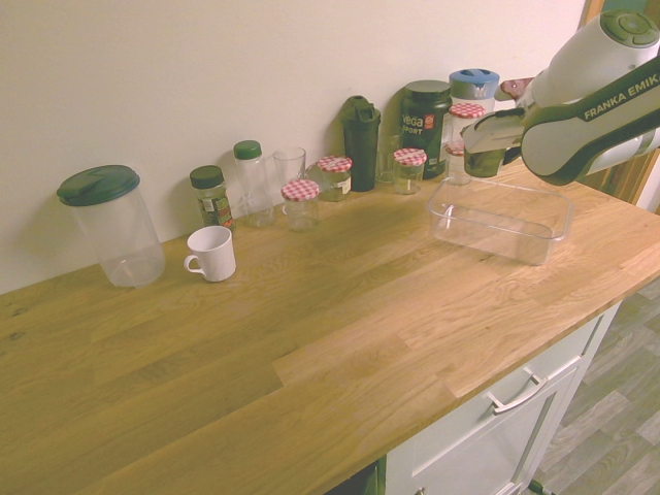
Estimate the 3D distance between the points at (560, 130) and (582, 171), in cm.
5.6
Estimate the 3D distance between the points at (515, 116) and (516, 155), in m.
0.162
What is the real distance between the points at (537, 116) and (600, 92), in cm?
8.1
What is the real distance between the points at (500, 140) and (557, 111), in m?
0.194
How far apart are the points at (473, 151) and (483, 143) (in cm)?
2.2
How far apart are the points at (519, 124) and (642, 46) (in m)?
0.183
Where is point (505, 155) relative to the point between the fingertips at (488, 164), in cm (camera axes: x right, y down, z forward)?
3.0, -1.6, -1.1
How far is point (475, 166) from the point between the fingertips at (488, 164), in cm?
4.7
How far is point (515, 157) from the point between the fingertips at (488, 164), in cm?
5.2
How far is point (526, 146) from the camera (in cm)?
50.9
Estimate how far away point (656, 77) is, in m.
0.368
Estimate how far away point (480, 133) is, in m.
0.639
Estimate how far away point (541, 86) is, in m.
0.568
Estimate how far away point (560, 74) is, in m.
0.528
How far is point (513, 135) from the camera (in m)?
0.657
